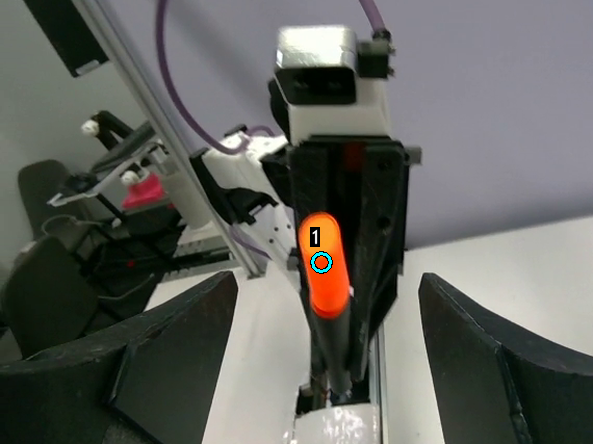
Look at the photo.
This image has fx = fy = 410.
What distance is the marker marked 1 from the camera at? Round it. 15cm
